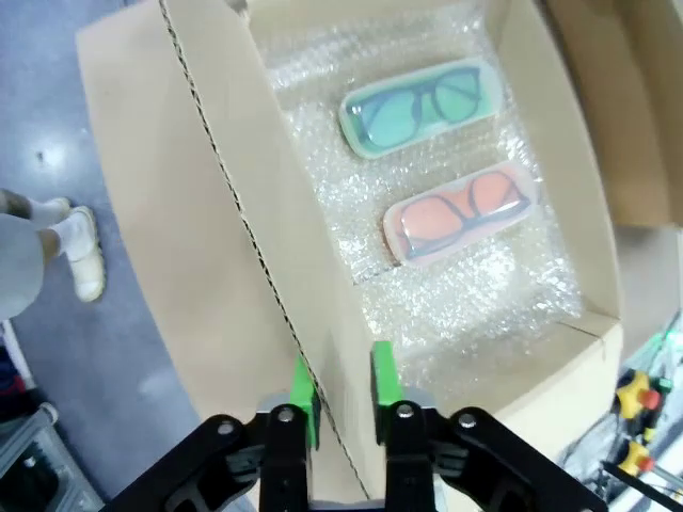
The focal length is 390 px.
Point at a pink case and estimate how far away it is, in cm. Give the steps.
Pixel: (462, 213)
Edge pixels: (448, 182), (472, 242)
Span in pixels = √((472 - 448)² + (242 - 182)²) = 65 px
Physical span ≈ 6.2 cm
Depth = focal length × physical span / span in pixels = 390 × 6.2 / 65 = 37.2 cm
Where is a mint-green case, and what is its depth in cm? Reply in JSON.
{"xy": [421, 106], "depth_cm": 32.6}
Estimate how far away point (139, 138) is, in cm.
29.7
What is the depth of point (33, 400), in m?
1.01
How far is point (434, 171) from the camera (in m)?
0.36
